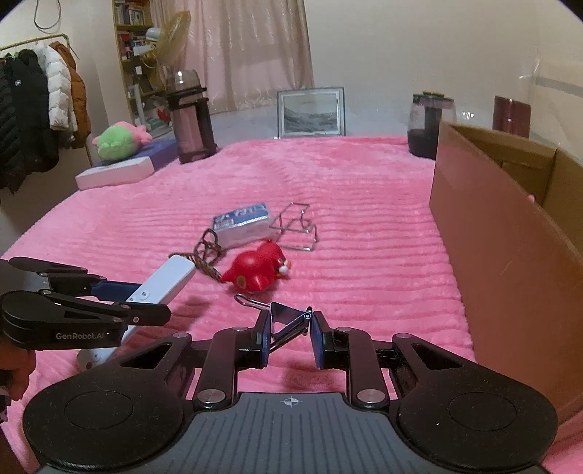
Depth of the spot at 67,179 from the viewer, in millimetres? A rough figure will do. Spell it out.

one thousand two hundred forty-six millimetres

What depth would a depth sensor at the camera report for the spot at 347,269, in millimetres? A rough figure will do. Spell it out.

two hundred eighty-nine millimetres

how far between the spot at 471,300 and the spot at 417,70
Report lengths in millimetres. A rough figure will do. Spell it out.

one thousand three hundred forty-two millimetres

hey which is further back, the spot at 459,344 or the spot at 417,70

the spot at 417,70

